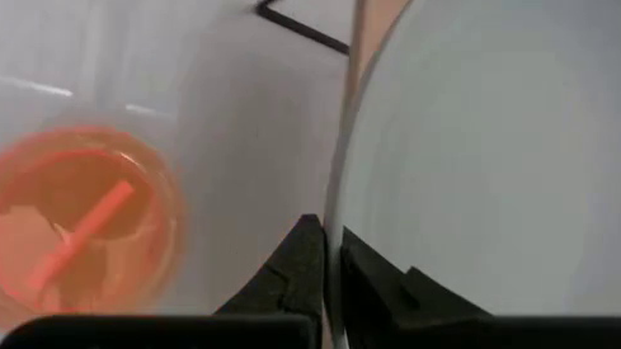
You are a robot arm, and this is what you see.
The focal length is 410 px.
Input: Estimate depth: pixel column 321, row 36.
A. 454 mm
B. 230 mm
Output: A.
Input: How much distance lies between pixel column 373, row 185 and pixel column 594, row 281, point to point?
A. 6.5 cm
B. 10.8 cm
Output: B.
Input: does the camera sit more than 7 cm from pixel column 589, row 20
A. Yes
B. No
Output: A.
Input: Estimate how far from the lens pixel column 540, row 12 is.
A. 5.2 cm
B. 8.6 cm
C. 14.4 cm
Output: C.
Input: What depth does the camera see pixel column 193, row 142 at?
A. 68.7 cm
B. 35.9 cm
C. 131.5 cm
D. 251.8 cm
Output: B.
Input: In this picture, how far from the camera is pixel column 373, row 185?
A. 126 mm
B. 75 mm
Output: A.
